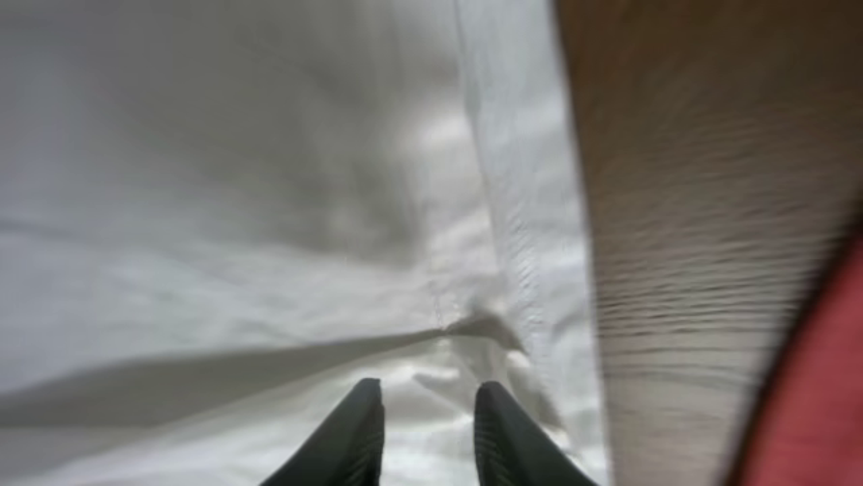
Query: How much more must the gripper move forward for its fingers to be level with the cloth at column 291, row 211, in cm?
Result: 4.7 cm
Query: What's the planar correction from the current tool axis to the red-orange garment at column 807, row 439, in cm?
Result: right 10.7 cm, then down 3.1 cm
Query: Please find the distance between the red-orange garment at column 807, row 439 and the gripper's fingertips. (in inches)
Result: 4.5 in
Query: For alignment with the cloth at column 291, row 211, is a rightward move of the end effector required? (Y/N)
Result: N
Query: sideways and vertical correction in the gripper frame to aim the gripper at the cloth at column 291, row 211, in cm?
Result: left 3.9 cm, then up 2.7 cm
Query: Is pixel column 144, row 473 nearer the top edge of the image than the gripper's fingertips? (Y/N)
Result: N
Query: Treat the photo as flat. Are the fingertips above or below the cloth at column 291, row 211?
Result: below
